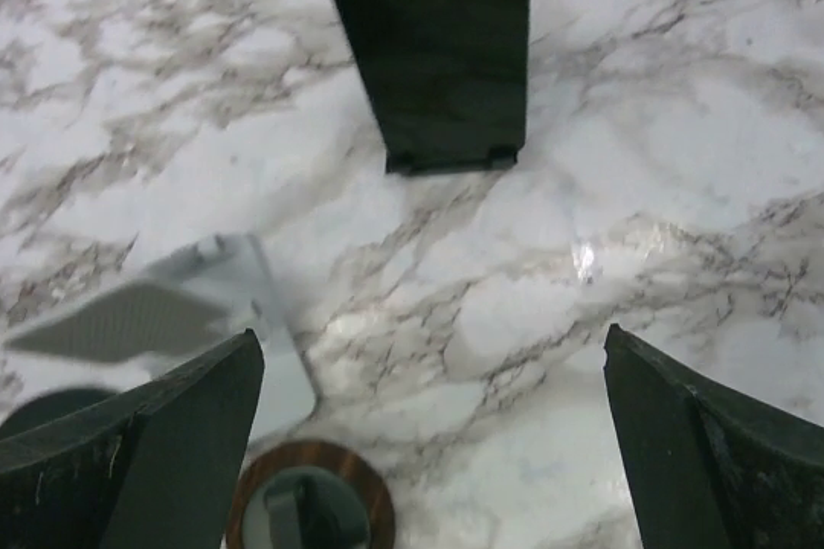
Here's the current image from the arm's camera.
Q1. How far away along the pointing direction is the small pale grey phone stand at pixel (223, 302) from the gripper fingertips (millimetres)? Use a full sentence.
A1. Along where the gripper points, the separation between its tips and the small pale grey phone stand at pixel (223, 302) is 79 mm.

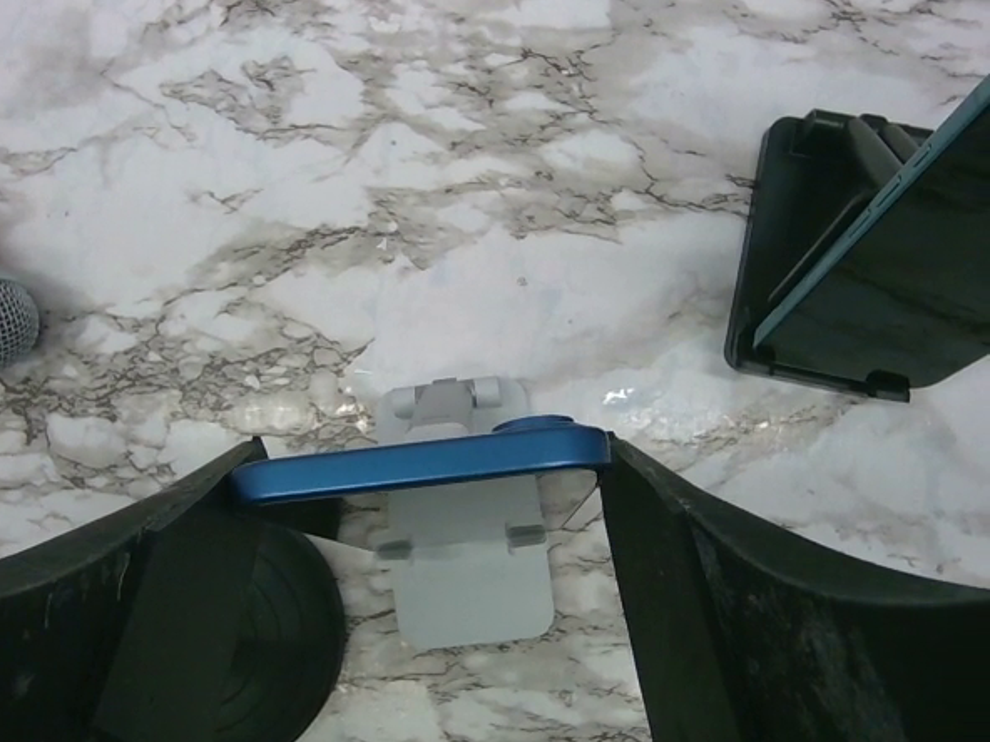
Q2. How far away along the pointing direction is the phone stand at pixel (828, 162) from the gripper fingertips (millimetres)? Use a full sentence.
A2. Along where the gripper points, the separation between its tips and the phone stand at pixel (828, 162) is 165 mm.

